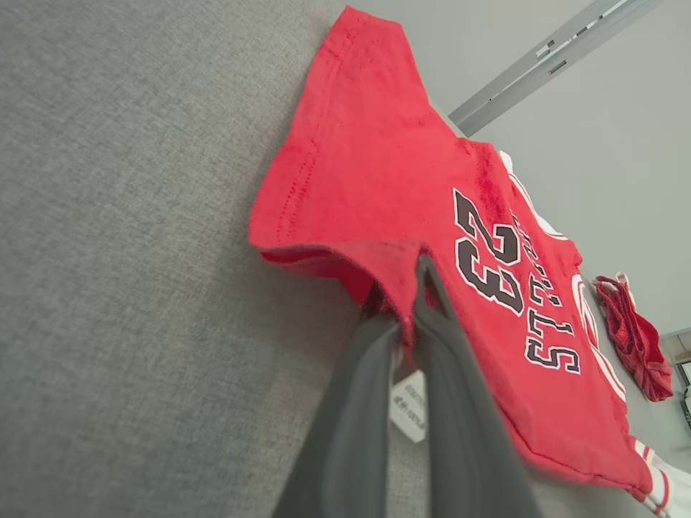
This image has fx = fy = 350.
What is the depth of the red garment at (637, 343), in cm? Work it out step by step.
True size ≈ 19.1 cm
Edges: (609, 278), (662, 400)
Size in the image = √((662 − 609)² + (400 − 278)²) = 133 px
Distance from the camera = focal length × true size / size in the image = 350 × 19.1 / 133 = 50.3 cm
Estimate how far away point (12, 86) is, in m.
0.102
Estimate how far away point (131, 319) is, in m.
0.104
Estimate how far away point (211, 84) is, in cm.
15.8
